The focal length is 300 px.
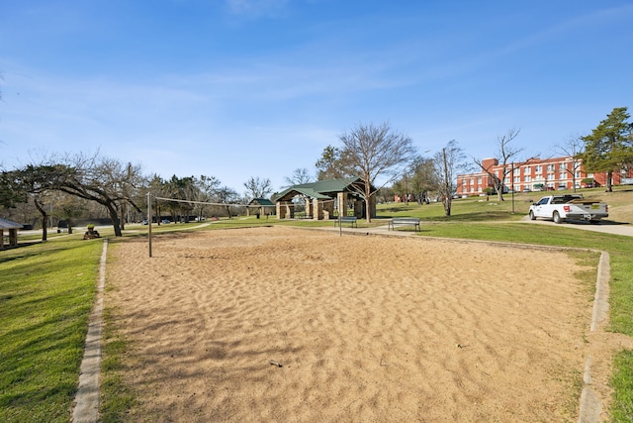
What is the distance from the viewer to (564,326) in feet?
15.4

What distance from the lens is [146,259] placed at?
12.3m

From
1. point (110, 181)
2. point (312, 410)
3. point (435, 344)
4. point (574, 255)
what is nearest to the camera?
point (312, 410)

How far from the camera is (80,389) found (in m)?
3.18

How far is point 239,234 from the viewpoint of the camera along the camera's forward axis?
80.6ft

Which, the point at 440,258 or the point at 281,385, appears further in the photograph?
the point at 440,258

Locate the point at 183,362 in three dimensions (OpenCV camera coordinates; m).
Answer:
(-1.73, 1.96, 3.87)

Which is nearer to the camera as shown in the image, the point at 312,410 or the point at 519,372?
the point at 312,410

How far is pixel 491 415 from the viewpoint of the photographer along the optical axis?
2.85 meters

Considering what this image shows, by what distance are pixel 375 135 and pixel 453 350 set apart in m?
27.2

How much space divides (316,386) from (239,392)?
0.84 meters

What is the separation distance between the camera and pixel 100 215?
226 feet

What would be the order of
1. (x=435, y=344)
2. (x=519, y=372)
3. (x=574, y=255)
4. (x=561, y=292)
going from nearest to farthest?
(x=519, y=372), (x=435, y=344), (x=561, y=292), (x=574, y=255)

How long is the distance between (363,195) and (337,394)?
29873 millimetres

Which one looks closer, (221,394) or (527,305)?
(221,394)

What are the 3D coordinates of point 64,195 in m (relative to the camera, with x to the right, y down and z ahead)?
(-27.01, -1.70, 31.91)

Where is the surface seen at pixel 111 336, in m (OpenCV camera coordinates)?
(-3.15, 1.91, 4.56)

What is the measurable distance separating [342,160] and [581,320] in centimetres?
2737

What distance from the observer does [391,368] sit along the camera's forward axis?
3.71 m

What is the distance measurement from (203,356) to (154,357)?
0.63 m

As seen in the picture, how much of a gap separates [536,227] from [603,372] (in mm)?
17968

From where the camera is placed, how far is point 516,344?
4215mm

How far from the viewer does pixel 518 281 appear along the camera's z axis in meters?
7.38
